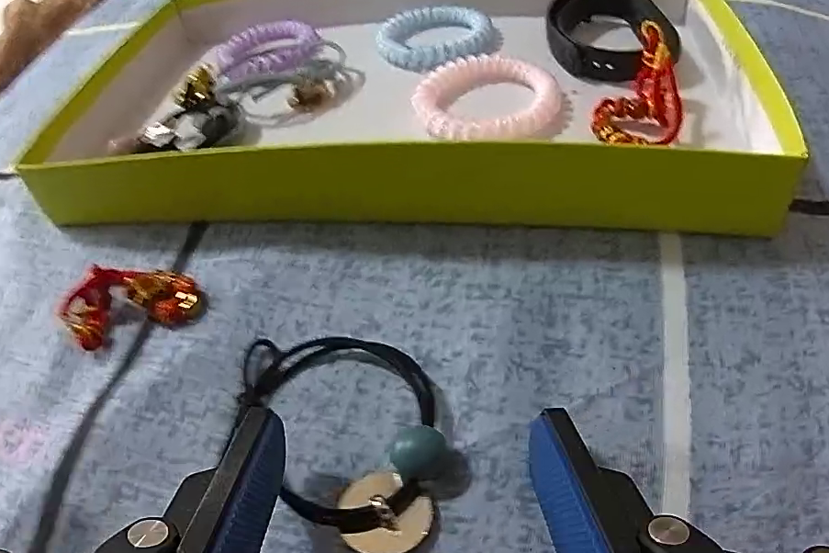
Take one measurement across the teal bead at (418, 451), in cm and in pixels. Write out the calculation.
Physical size ≈ 1.3 cm
Endpoints: (396, 470), (441, 433)
Size in the image = √((441 − 396)² + (470 − 433)²) = 58 px
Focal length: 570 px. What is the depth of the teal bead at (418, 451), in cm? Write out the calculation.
Distance = focal length × physical size ÷ size in the image = 570 × 1.3 ÷ 58 = 12.8 cm
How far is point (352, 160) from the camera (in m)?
0.154
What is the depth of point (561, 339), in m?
0.142
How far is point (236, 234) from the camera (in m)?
0.184
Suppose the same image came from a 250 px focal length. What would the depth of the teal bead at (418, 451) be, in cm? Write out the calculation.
Distance = focal length × physical size ÷ size in the image = 250 × 1.3 ÷ 58 = 5.6 cm
